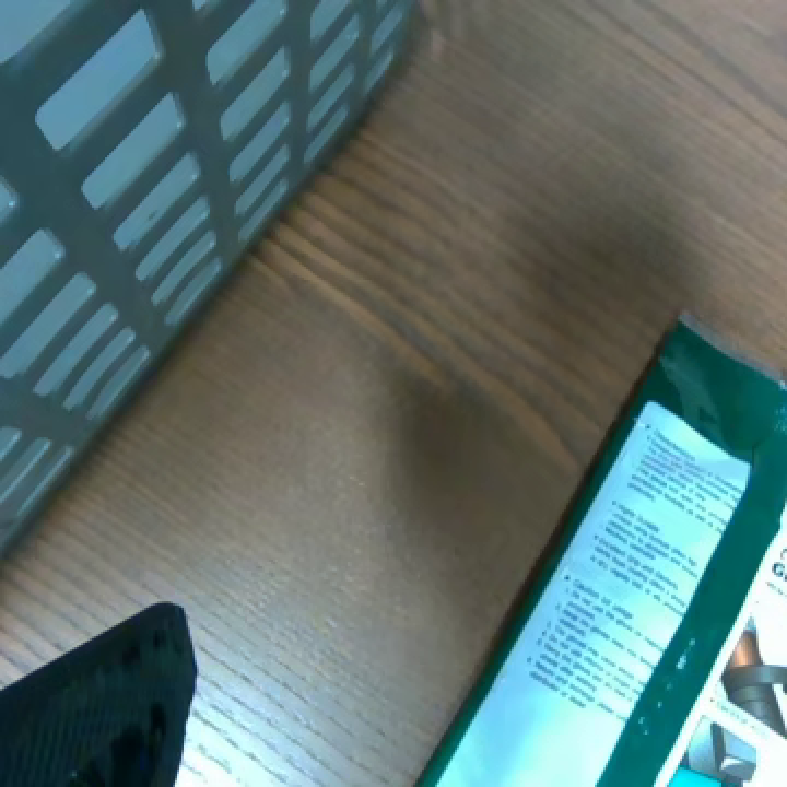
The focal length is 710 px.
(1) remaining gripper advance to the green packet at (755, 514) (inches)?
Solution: 6.4 in
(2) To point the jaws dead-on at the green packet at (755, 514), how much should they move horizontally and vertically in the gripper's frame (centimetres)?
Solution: Right: 10.5 cm, down: 9.6 cm
